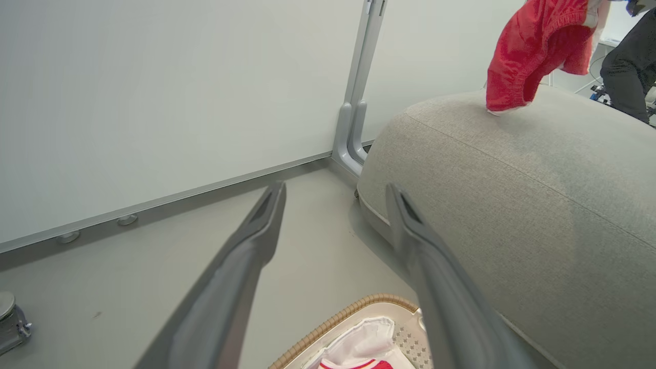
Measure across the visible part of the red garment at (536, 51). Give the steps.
Actual span: about 12.8 cm
Endpoints: (499, 38), (588, 69)
Apparent span = sqrt((588 - 499)^2 + (69 - 38)^2) = 94 px
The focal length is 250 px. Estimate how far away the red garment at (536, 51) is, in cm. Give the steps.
Distance = focal length * actual span / apparent span = 250 * 12.8 / 94 = 34.0 cm
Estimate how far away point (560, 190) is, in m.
0.312
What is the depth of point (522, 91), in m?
0.377
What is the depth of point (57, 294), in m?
0.364
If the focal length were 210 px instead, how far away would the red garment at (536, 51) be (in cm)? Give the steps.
Distance = focal length * actual span / apparent span = 210 * 12.8 / 94 = 28.6 cm
